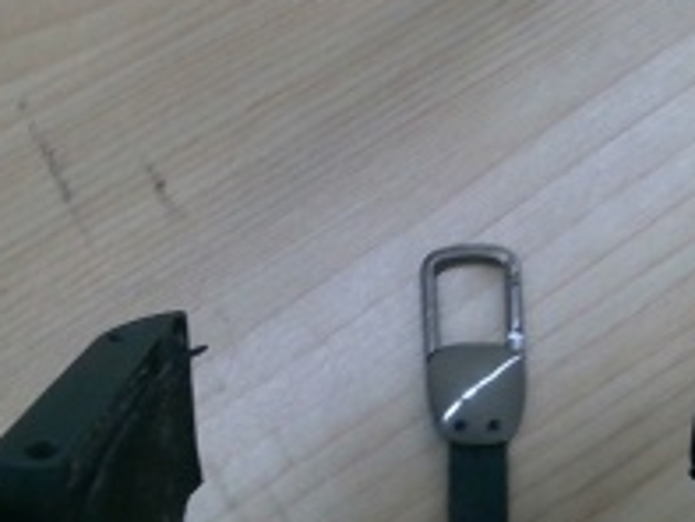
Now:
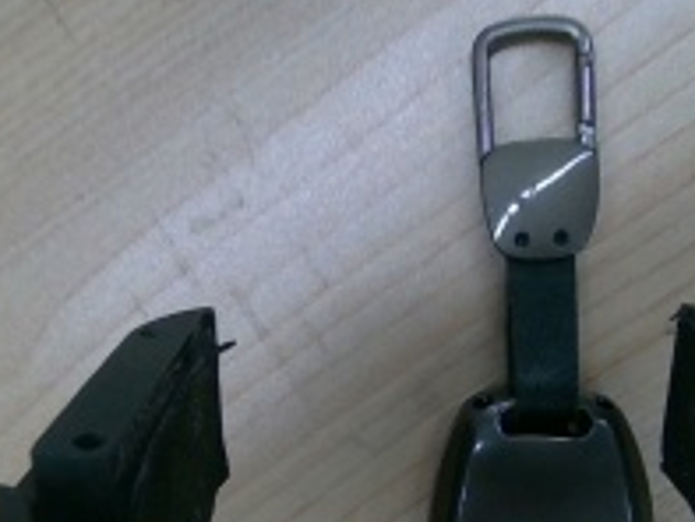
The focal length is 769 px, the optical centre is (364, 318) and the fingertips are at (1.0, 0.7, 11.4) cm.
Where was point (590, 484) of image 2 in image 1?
out of view
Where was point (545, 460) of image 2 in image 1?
out of view
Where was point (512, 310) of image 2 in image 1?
[454, 491]
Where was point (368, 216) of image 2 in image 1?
[330, 404]
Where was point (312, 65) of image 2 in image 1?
[289, 275]
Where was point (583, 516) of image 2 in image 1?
out of view
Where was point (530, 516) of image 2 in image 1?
out of view
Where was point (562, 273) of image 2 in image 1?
[495, 458]
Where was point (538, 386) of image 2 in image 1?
out of view
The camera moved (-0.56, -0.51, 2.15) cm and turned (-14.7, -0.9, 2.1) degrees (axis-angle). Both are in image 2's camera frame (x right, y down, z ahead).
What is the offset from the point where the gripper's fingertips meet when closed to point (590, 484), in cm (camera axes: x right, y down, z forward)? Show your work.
In image 1: out of view, so can't triangulate
Depth ≈ 13.1 cm
Right of the camera = (x - centre x) * depth / focal length = (590 - 364) * 13.1 / 769 = 3.8 cm
Down from the camera = (y - centre y) * depth / focal length = (484 - 318) * 13.1 / 769 = 2.8 cm
From the fingertips = (right, down, depth) - fingertips = (3.8, 2.8, 13.1) - (1.0, 0.7, 11.4) = (2.8, 2.1, 1.7) cm
Between the fingers? no
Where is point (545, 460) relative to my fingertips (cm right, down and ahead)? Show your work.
In image 1: out of view, so can't triangulate
Depth ≈ 13.3 cm
Right of the camera = (x - centre x) * depth / focal length = (545 - 364) * 13.3 / 769 = 3.1 cm
Down from the camera = (y - centre y) * depth / focal length = (460 - 318) * 13.3 / 769 = 2.5 cm
From the fingertips = (right, down, depth) - fingertips = (3.1, 2.5, 13.3) - (1.0, 0.7, 11.4) = (2.1, 1.8, 1.9) cm
Between the fingers? no
